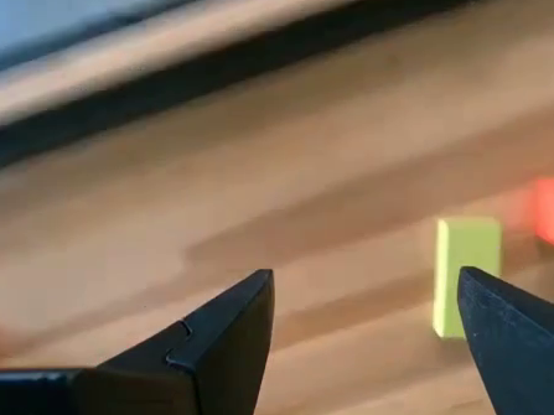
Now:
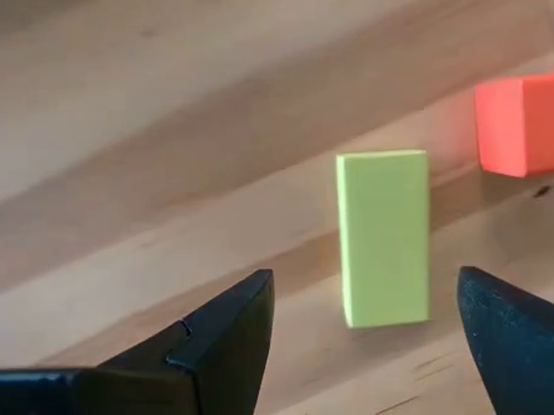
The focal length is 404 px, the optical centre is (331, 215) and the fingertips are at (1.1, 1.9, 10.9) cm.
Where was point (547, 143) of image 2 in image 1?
out of view
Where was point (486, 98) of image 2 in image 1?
[543, 191]
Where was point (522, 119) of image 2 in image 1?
out of view
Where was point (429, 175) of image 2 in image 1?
[502, 238]
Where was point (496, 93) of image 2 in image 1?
[549, 189]
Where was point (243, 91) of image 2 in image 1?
[381, 175]
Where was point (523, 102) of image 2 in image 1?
out of view
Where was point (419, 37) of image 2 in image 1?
[499, 149]
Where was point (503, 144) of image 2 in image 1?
[553, 221]
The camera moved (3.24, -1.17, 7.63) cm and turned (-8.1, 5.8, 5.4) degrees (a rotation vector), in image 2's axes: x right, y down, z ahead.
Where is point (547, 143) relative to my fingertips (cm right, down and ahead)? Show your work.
Match in image 1: out of view, so can't triangulate
Depth by eye ≈ 12.2 cm
Right of the camera = (x - centre x) * depth / focal length = (547 - 331) * 12.2 / 404 = 6.5 cm
Down from the camera = (y - centre y) * depth / focal length = (143 - 215) * 12.2 / 404 = -2.2 cm
Offset = (right, down, depth) - fingertips = (6.5, -2.2, 12.2) - (1.1, 1.9, 10.9) = (5.4, -4.1, 1.3) cm
Between the fingers? no
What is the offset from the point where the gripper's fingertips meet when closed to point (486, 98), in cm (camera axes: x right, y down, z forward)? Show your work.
Match in image 1: (543, 191)
Lens distortion: small
With the camera's turn undone = (543, 191) rotated by (8.1, -5.8, -5.4) degrees = (491, 118)
Disparity in y = 118 - 98 = 20 px
Pixels from centre = 118 - 215 = -97 px
Depth = (focal length * move down - pixels from centre * move ahead) / disparity = (404 * (-1.17) - (-97) * 7.63) / 20 = (-472.68 - (-740.11)) / 20 = 267.43 / 20 = 13.4 cm
Right of the camera = (x - centre x) * depth / focal length = (486 - 331) * 13.4 / 404 = 5.1 cm
Down from the camera = (y - centre y) * depth / focal length = (98 - 215) * 13.4 / 404 = -3.9 cm
Offset = (right, down, depth) - fingertips = (5.1, -3.9, 13.4) - (1.1, 1.9, 10.9) = (4.0, -5.8, 2.5) cm
Between the fingers? no
